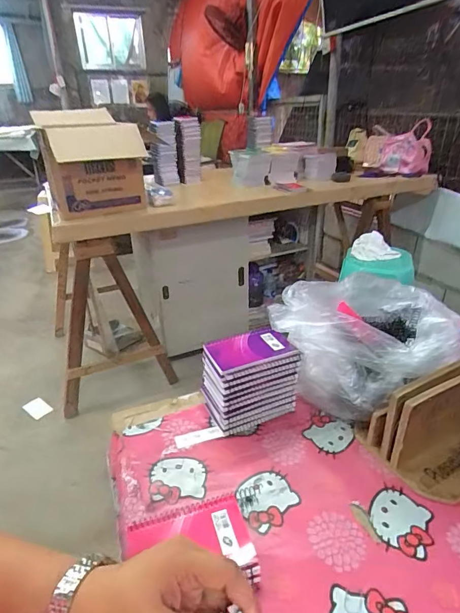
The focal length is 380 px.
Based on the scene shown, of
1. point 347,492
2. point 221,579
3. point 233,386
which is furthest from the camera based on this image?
point 233,386

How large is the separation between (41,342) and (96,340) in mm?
421

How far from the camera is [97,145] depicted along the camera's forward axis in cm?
123.0

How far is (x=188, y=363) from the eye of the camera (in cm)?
182.3

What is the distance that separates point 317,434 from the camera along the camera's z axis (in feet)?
1.96

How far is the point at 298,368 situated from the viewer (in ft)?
1.99

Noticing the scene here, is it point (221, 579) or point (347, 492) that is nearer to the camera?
point (221, 579)

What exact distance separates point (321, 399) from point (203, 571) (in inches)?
15.74

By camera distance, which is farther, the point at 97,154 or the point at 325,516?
the point at 97,154

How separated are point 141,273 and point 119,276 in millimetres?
506

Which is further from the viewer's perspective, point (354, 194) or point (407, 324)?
point (354, 194)

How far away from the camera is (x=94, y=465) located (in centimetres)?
135.2

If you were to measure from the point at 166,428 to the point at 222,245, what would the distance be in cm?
129.0

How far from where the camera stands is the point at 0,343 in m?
2.16

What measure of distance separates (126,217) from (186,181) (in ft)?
1.65

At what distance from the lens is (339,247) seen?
2.77m

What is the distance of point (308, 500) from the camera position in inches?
19.68

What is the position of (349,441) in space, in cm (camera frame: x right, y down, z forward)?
(18.2, 20.7, 58.6)

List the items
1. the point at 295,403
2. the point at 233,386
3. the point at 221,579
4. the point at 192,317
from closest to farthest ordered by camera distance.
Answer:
the point at 221,579 < the point at 233,386 < the point at 295,403 < the point at 192,317

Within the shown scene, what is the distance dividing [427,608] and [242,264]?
5.292 ft

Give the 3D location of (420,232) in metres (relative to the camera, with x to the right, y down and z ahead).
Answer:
(1.000, -0.391, 2.012)

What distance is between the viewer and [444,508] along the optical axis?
0.48 metres

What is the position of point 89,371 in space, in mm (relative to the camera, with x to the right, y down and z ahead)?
(-572, 265, 1553)
